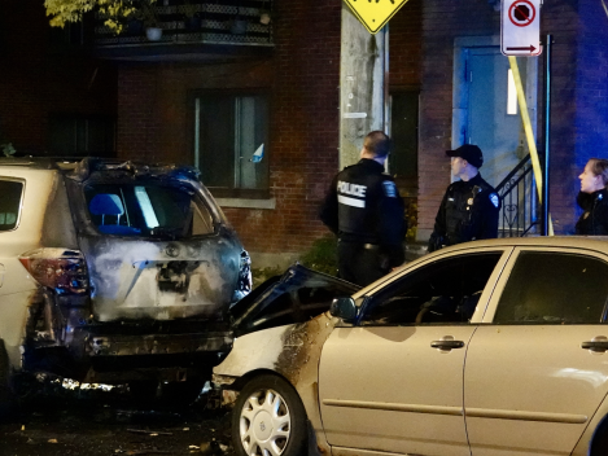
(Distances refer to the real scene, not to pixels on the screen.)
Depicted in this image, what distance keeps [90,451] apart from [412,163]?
31.7 feet

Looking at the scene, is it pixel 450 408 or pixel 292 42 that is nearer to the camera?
pixel 450 408

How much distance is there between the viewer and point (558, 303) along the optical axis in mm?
6605

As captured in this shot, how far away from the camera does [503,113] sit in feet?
52.2

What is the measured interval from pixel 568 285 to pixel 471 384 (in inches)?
26.5

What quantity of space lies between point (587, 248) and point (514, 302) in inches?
18.1

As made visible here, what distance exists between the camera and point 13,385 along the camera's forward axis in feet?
29.7

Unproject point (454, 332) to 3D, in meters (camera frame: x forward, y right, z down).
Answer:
(6.87, 0.76, 0.52)

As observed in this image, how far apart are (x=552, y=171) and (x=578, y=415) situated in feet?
28.4

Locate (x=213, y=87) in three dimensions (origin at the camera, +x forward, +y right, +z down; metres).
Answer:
(19.68, -1.31, -2.03)

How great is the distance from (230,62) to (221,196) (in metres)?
1.92

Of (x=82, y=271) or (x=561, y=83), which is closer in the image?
(x=82, y=271)

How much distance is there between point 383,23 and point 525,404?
4.45 m

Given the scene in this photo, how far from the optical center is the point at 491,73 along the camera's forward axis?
52.3 feet

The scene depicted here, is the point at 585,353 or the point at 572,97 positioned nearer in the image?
the point at 585,353

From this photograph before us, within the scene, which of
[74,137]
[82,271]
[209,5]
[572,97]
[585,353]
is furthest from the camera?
[74,137]

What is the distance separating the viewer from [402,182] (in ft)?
57.5

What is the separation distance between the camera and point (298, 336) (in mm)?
7624

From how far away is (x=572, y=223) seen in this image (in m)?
14.7

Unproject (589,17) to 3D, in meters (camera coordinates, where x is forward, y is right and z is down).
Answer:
(14.74, 3.08, -2.28)

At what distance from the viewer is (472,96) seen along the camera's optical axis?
1612 centimetres

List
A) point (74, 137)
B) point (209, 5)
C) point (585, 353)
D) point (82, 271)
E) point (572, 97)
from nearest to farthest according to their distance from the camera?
point (585, 353) < point (82, 271) < point (572, 97) < point (209, 5) < point (74, 137)

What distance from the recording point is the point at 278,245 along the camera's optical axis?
1869 centimetres
